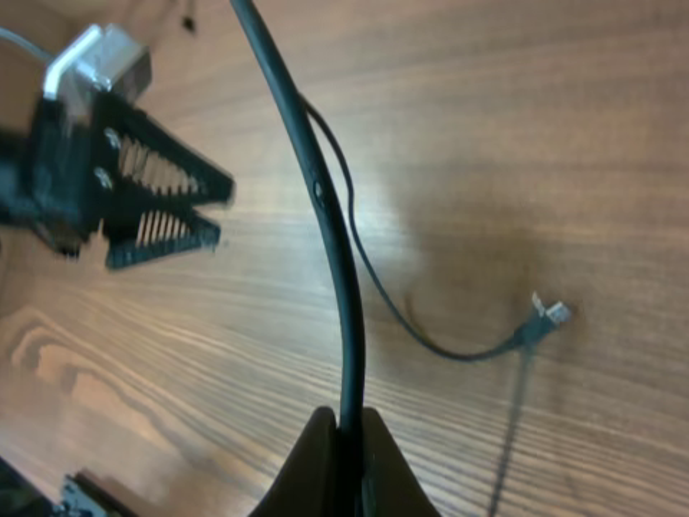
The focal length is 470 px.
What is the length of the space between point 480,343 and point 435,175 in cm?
14.2

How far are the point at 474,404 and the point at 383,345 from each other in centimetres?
8.7

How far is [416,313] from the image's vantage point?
37.8cm

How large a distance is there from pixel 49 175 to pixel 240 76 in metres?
0.39

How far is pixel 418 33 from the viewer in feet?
1.40

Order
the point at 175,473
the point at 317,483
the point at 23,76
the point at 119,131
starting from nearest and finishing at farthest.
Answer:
the point at 317,483
the point at 119,131
the point at 175,473
the point at 23,76

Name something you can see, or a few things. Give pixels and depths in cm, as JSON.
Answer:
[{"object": "tabletop", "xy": [642, 129], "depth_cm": 30.8}]

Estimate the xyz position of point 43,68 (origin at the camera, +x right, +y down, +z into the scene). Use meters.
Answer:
(-0.575, -0.364, 0.887)

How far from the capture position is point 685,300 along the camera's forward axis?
0.913 feet

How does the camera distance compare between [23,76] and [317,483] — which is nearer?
[317,483]

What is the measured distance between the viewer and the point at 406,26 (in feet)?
1.43

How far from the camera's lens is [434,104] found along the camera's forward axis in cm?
40.3

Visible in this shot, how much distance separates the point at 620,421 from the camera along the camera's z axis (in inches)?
11.28

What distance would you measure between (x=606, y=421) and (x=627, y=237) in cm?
11.9

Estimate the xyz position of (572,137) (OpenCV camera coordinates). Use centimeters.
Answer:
(16.5, -8.8, 33.3)

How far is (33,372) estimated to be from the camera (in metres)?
0.73

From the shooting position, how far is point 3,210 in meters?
0.24

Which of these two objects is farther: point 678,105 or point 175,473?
point 175,473
